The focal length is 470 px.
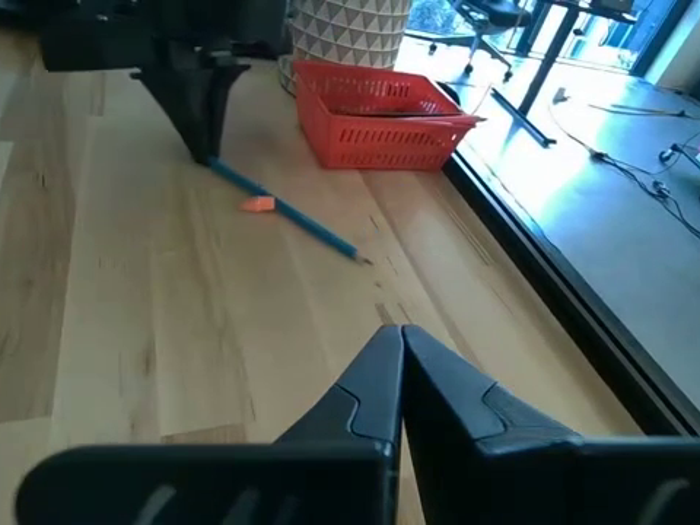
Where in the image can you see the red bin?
(374,113)

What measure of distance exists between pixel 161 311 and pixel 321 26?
0.33 metres

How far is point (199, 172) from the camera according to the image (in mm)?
375

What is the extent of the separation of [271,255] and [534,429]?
0.28m

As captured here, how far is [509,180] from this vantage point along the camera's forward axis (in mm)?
2435

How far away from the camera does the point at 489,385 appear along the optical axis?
0.243ft

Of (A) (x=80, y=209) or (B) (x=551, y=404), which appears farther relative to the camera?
(A) (x=80, y=209)

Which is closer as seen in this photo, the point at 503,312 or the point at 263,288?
the point at 263,288

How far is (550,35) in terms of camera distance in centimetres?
358.2

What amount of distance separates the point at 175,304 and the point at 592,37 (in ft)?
17.49

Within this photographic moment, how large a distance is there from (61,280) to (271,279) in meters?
0.12

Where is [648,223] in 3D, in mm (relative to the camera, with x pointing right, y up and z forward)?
(1571, 203, 2446)

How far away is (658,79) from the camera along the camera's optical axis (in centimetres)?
435.4

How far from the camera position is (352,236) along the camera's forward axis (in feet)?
1.19

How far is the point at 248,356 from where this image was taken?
0.855ft

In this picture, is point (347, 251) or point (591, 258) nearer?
point (347, 251)

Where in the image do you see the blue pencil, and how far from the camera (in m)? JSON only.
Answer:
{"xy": [301, 220], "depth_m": 0.357}

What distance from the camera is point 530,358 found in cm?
31.3

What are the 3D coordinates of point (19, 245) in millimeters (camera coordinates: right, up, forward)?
(-192, 10, 277)
